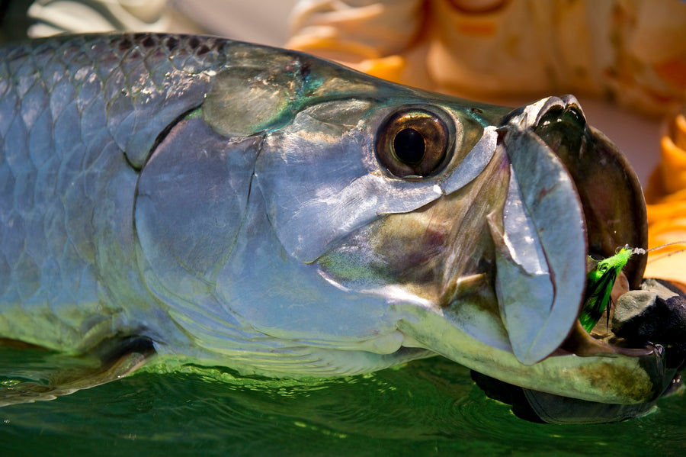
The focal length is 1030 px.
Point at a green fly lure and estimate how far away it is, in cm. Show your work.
Position in the image: (602, 286)
Endpoints: (581, 326), (625, 246)
Size in the image = sqrt((625 - 581)^2 + (326 - 246)^2) = 91 px
Real size: about 5.3 cm
Distance = focal length * real size / size in the image = 1030 * 5.3 / 91 = 60.0 cm
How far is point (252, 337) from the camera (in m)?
0.641
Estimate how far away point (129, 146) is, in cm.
67.2
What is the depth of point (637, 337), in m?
0.602
